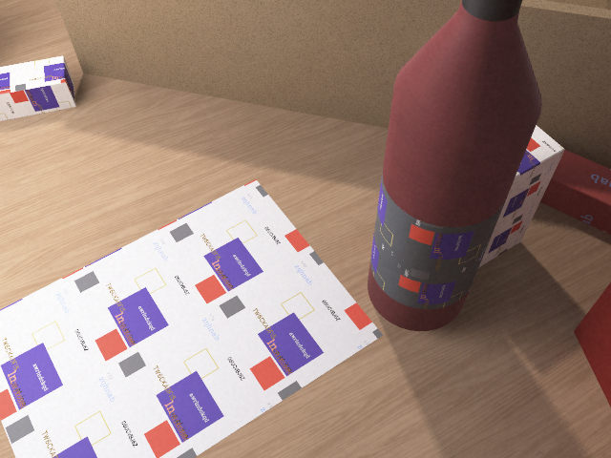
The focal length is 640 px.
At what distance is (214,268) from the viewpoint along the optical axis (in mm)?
586

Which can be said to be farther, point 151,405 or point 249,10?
point 249,10

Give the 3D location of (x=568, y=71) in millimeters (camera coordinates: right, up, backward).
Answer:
(236, 142, -571)

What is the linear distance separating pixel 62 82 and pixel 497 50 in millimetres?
503

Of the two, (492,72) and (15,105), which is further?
(15,105)

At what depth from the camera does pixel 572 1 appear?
2.644 ft

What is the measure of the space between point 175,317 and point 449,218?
266 mm

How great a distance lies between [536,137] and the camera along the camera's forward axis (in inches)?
19.70

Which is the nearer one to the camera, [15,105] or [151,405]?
[151,405]

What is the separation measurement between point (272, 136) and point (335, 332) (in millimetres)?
238

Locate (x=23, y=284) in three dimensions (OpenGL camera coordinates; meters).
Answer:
(-0.257, -0.051, -0.579)

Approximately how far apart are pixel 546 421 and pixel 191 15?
0.491m

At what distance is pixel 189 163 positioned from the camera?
0.660m

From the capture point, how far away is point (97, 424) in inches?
19.84

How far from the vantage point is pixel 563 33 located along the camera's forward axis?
0.543 meters

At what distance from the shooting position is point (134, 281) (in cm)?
57.9

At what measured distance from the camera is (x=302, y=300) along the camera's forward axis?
56.6cm
